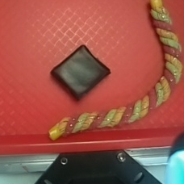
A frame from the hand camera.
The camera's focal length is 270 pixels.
| the black block at pixel 80,72 est. width | 4.1 cm |
